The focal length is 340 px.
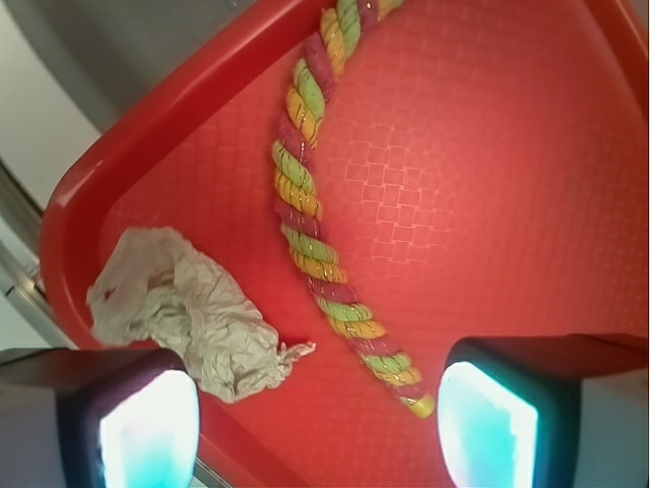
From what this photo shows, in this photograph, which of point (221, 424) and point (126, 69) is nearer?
point (126, 69)

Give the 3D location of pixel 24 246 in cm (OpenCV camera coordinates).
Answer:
(-13.3, -0.1, 14.7)

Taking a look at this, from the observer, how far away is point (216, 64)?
4.79 inches

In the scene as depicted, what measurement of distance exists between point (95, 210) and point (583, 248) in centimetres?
23.2

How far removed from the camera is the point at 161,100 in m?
0.122

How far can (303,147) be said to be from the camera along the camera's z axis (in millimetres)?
132

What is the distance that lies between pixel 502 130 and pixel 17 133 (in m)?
0.219

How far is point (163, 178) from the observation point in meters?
0.142

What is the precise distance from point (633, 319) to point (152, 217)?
0.862 ft

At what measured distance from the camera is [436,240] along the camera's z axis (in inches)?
6.14

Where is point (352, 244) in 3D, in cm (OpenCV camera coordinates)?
(2.0, -0.2, 15.4)

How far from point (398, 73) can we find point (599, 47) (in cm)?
10.4

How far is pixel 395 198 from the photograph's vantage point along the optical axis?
0.494ft

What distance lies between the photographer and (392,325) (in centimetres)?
16.4

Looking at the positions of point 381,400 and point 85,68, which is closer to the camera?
point 85,68

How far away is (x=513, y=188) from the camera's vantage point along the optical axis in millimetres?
153

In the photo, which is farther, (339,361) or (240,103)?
(339,361)

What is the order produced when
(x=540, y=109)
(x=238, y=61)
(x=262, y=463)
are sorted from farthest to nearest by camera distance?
(x=262, y=463) → (x=540, y=109) → (x=238, y=61)

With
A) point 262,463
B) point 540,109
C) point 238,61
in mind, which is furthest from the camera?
point 262,463

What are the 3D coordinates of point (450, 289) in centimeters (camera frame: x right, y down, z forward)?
(6.9, 2.0, 16.2)

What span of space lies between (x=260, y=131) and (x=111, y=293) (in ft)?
0.279

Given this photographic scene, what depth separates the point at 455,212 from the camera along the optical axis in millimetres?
154

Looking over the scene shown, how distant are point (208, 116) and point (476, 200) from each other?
125 millimetres
